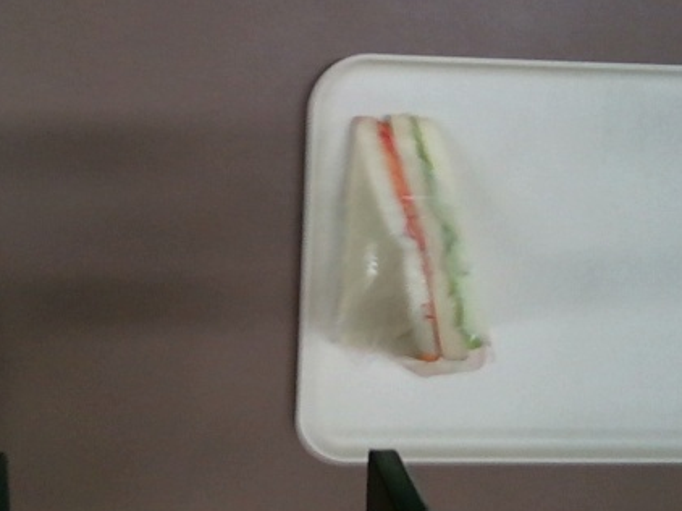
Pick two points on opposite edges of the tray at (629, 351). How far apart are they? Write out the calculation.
Real size ≈ 27.1 cm
Opposite edges: (543, 62), (543, 463)
Size in pixels = 463 - 62 = 401 px
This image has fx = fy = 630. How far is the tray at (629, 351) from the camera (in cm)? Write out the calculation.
Distance = focal length × real size / size in pixels = 630 × 27.1 / 401 = 42.6 cm
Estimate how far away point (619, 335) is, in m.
0.41
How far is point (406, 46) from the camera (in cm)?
37.2
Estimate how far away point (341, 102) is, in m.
0.38
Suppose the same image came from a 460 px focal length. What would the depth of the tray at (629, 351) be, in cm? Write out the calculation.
Distance = focal length × real size / size in pixels = 460 × 27.1 / 401 = 31.1 cm
